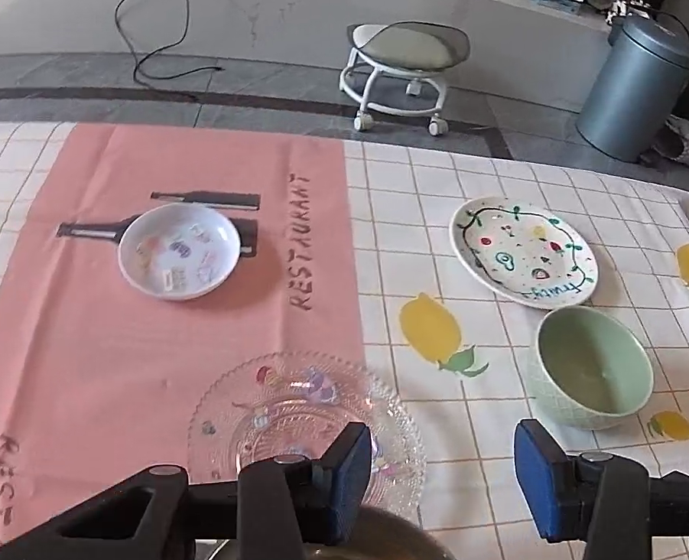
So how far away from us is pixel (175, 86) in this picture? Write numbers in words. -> One hundred thirty-four centimetres
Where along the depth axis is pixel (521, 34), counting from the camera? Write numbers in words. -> One hundred forty-two centimetres
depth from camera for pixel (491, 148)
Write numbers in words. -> One hundred thirty-seven centimetres
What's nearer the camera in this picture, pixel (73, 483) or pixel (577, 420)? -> Pixel (73, 483)
